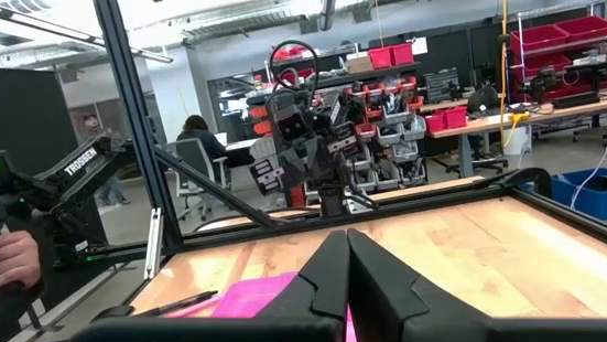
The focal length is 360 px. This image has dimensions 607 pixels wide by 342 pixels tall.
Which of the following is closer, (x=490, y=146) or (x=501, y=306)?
(x=501, y=306)

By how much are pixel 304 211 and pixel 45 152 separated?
2.250 metres

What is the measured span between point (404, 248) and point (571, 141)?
405.5 cm

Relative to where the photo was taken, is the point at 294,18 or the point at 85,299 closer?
the point at 85,299

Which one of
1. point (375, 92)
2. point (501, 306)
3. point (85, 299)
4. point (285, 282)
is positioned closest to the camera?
point (501, 306)

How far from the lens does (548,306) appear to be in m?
0.378

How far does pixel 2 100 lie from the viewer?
2.117 m

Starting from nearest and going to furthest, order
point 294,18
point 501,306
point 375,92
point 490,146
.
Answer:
1. point 501,306
2. point 375,92
3. point 490,146
4. point 294,18

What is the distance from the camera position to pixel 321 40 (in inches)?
184.19

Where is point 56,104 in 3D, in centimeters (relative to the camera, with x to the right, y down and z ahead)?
(-170.8, -46.0, 250.6)

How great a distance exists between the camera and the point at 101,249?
800mm

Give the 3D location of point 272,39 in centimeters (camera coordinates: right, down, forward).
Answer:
(-40.8, -175.4, 483.3)

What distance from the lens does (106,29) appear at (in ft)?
2.276

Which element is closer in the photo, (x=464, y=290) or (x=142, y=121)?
(x=464, y=290)

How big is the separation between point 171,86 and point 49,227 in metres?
4.523

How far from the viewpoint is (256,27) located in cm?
479.4

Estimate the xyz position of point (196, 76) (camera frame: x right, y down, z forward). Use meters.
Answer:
(-1.454, -1.281, 4.941)

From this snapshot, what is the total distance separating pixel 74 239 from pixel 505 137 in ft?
11.558

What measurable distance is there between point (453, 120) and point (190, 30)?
3.771 metres

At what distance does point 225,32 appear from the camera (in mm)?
4779

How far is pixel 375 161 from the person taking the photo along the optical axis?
2281 mm

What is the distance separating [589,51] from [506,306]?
411.9cm

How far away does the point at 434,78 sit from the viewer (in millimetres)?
3537
